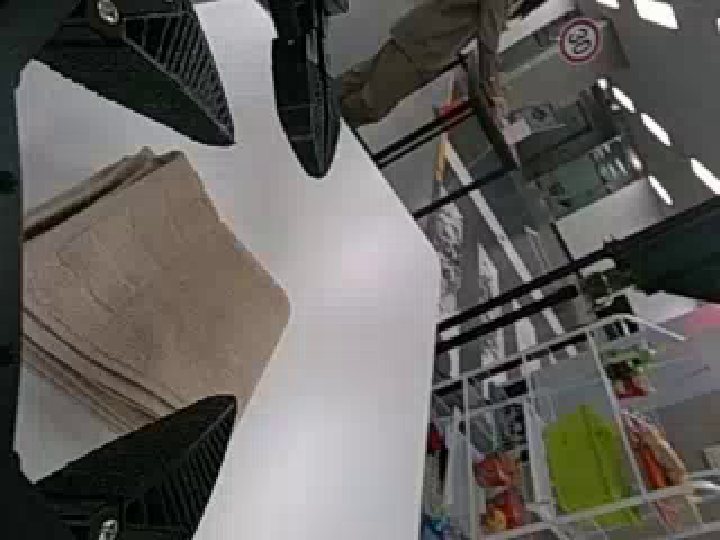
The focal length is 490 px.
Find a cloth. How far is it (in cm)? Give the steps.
Pixel: (156, 309)
Edge pixels: (45, 376), (236, 237)
Span in the image = √((236 - 45)² + (376 - 237)²) = 236 px
Actual span ≈ 17.1 cm
Distance from the camera = focal length · actual span / span in the image = 490 · 17.1 / 236 = 35.5 cm
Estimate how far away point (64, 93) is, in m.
0.392
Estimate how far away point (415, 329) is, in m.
0.787
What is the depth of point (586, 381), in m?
2.104
